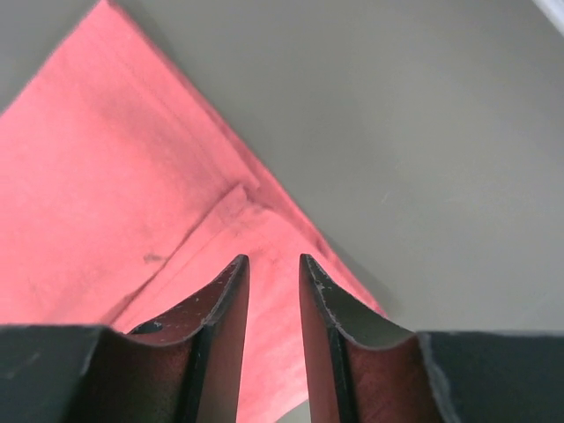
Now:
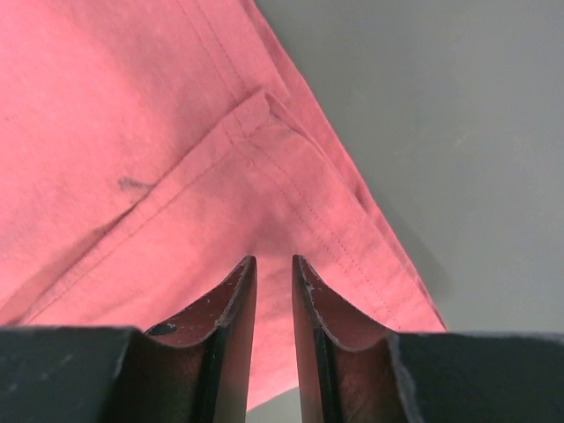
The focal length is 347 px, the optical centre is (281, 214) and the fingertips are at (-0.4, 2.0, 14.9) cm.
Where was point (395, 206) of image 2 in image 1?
[347, 251]
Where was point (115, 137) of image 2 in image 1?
[139, 226]
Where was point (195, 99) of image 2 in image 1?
[194, 194]
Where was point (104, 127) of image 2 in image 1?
[131, 220]
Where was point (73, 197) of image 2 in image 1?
[110, 273]
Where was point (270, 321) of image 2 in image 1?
[268, 350]
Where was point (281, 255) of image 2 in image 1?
[269, 296]
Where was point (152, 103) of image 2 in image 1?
[165, 200]
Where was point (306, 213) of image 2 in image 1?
[282, 264]
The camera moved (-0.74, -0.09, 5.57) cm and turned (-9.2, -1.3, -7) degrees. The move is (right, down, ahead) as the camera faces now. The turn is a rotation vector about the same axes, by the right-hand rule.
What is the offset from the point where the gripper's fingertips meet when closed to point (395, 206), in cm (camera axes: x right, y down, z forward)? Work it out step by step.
Same point in image 1: (347, 251)
Lens distortion: small
With the camera's turn undone = (347, 251) rotated by (9.2, 1.3, 7) degrees = (353, 204)
Disparity in x = 353 − 395 = -42 px
Pixels from centre = 353 − 281 = 72 px
Depth = (focal length × move right − pixels from centre × move ahead) / disparity = (347 × (-0.74) − 72 × 5.57) / (-42) = (-256.78 − 401.04) / (-42) = -657.82 / (-42) = 15.7 cm
Right of the camera = (x − centre x) × depth / focal length = (395 − 281) × 15.7 / 347 = 5.2 cm
Down from the camera = (y − centre y) × depth / focal length = (206 − 214) × 15.7 / 347 = -0.4 cm
From the fingertips = (right, down, depth) − fingertips = (5.2, -0.4, 15.7) − (-0.4, 2.0, 14.9) = (5.6, -2.4, 0.8) cm
Between the fingers? no
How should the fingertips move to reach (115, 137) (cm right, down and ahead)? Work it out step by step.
Same point in image 1: (139, 226)
Lens distortion: small
With the camera's turn undone = (139, 226) rotated by (9.2, 1.3, 7) degrees = (150, 153)
Disparity in x = 150 − 115 = 35 px
Pixels from centre = 150 − 281 = -131 px
Depth = (focal length × move right − pixels from centre × move ahead) / disparity = (347 × (-0.74) − (-131) × 5.57) / 35 = (-256.78 − (-729.67)) / 35 = 472.89 / 35 = 13.5 cm
Right of the camera = (x − centre x) × depth / focal length = (115 − 281) × 13.5 / 347 = -6.5 cm
Down from the camera = (y − centre y) × depth / focal length = (137 − 214) × 13.5 / 347 = -3.0 cm
From the fingertips = (right, down, depth) − fingertips = (-6.5, -3.0, 13.5) − (-0.4, 2.0, 14.9) = (-6.1, -5.0, -1.4) cm
Between the fingers? no
